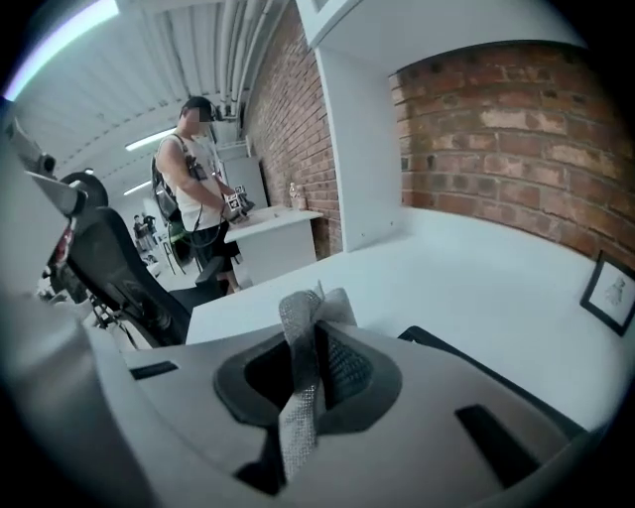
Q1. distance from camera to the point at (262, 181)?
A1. 226.0 cm.

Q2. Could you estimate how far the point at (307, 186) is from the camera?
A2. 108.0 cm or so.

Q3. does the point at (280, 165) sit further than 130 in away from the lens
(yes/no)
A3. No.

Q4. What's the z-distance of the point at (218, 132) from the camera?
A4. Its depth is about 234.5 cm.

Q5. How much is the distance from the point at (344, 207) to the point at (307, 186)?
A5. Best guess: 85.6 cm.

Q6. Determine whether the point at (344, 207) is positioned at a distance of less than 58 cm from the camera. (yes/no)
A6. Yes.

